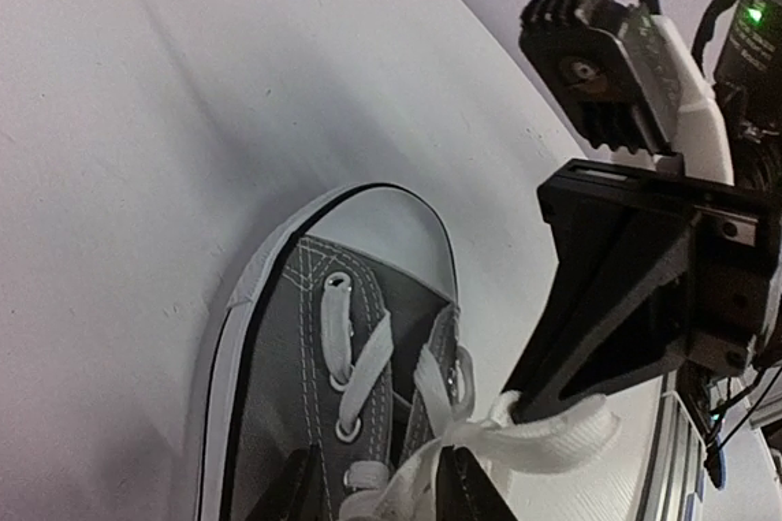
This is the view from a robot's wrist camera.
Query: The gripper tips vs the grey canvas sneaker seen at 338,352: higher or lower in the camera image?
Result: lower
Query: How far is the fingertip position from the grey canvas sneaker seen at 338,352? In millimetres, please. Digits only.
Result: 61
